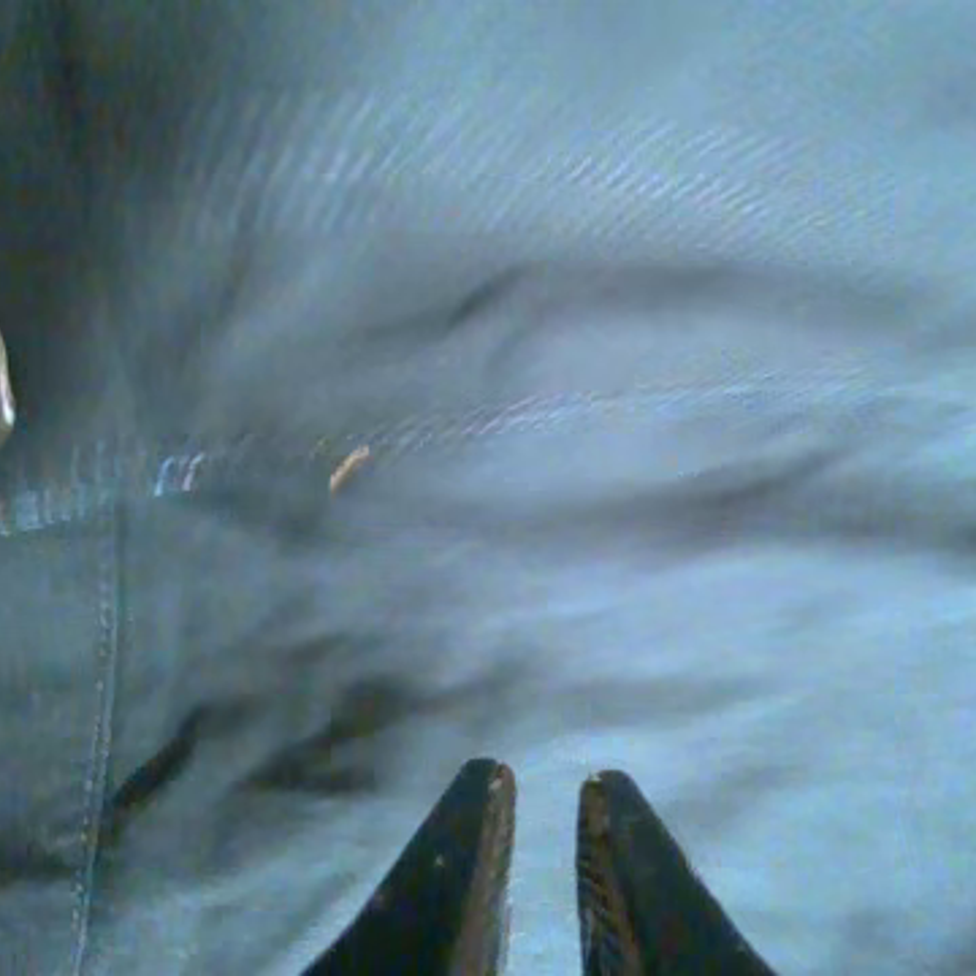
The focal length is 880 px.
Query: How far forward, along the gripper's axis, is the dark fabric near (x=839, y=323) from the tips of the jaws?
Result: 0.09 metres.
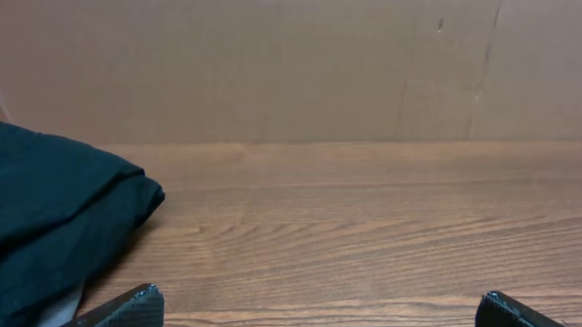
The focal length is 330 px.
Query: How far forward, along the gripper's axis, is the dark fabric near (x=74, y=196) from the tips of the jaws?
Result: 0.19 metres.
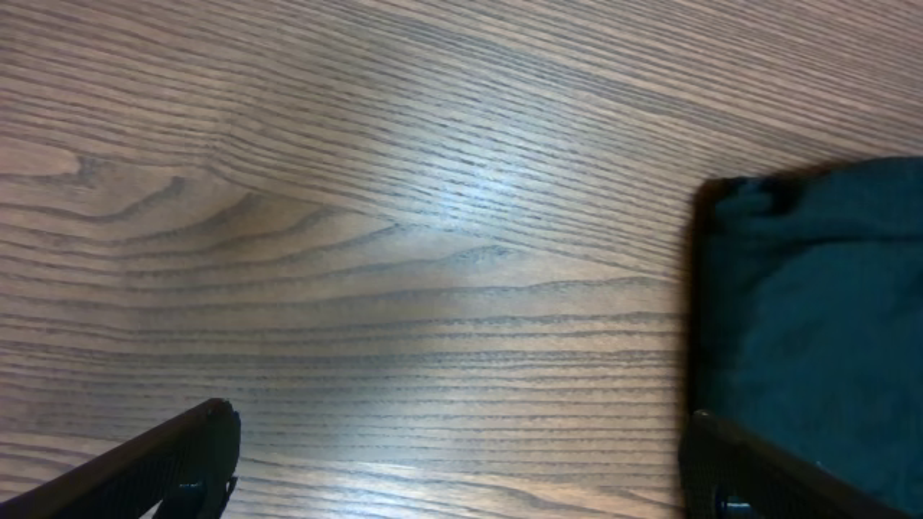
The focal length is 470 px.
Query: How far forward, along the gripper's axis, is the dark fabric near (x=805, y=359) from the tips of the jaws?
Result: 0.13 metres.
